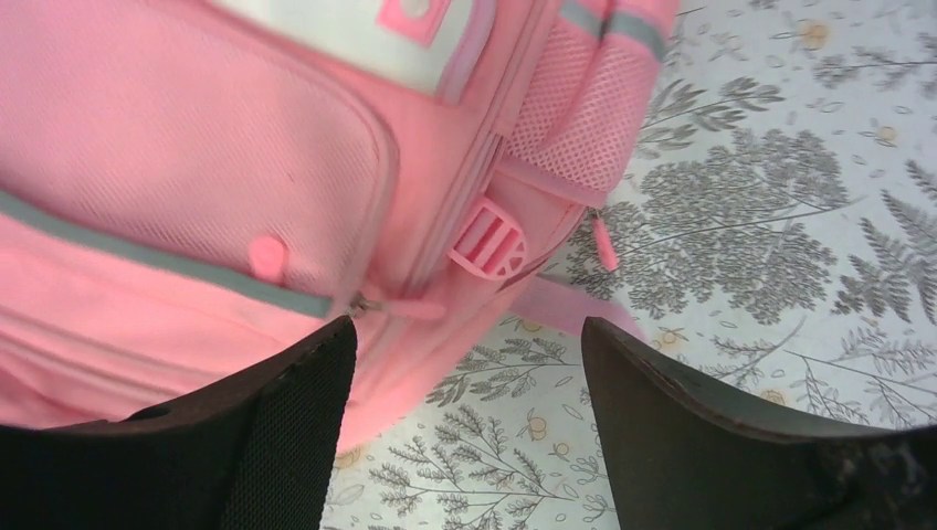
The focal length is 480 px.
Is the student bag at (166, 155) beyond where the jaws end up after a 200mm advance along their pointing direction?
=> No.
left or right of the jaws: the student bag at (166, 155)
Tell me briefly.
=> Left.
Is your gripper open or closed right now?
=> My gripper is open, with a wide gap between its two fingers.
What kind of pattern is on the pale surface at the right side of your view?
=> Grey leaves and branches
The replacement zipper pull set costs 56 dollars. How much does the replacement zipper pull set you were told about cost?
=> The replacement zipper pull set costs 56 dollars.
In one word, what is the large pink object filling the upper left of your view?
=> Bag
